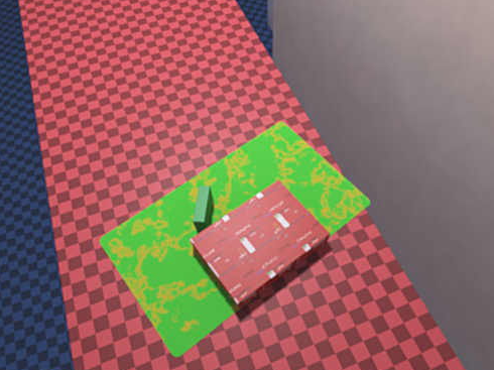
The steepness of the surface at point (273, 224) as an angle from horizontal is 0°.
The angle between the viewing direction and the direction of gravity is 32°.
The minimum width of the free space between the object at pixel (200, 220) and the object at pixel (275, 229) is 6 mm.
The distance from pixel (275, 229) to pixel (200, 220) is 127 mm.
